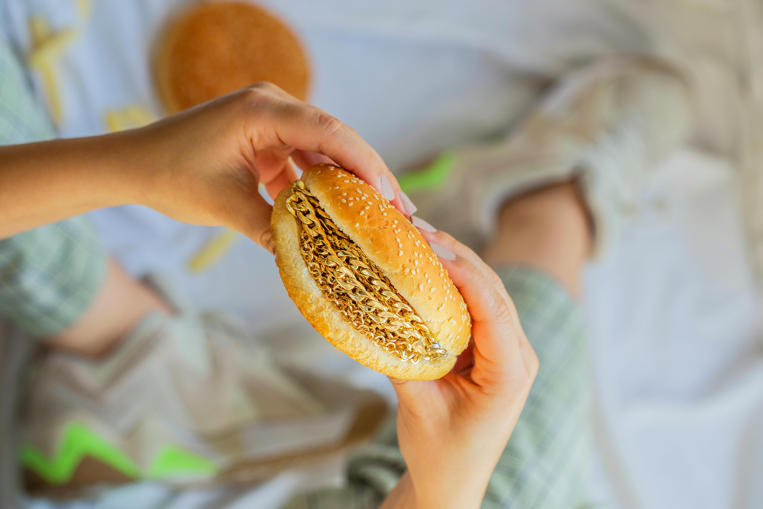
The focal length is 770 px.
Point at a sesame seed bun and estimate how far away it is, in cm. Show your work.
Pixel: (386, 256)
Edges: (287, 188), (453, 365)
Span in the image = sqrt((453 - 287)**2 + (365 - 188)**2) = 243 px
True span ~ 9.4 cm
Distance = focal length * true span / span in the image = 770 * 9.4 / 243 = 29.8 cm
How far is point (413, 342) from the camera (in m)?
0.312
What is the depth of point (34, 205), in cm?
34.1
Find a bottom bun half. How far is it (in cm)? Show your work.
Pixel: (330, 312)
Edges: (271, 219), (408, 379)
Span in the image = sqrt((408 - 271)**2 + (379 - 219)**2) = 211 px
True span ~ 8.5 cm
Distance = focal length * true span / span in the image = 770 * 8.5 / 211 = 31.0 cm
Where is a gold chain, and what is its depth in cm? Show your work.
Pixel: (358, 284)
Edges: (288, 199), (425, 359)
Span in the image = sqrt((425 - 288)**2 + (359 - 199)**2) = 211 px
True span ~ 8.4 cm
Distance = focal length * true span / span in the image = 770 * 8.4 / 211 = 30.7 cm
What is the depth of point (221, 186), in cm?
32.7
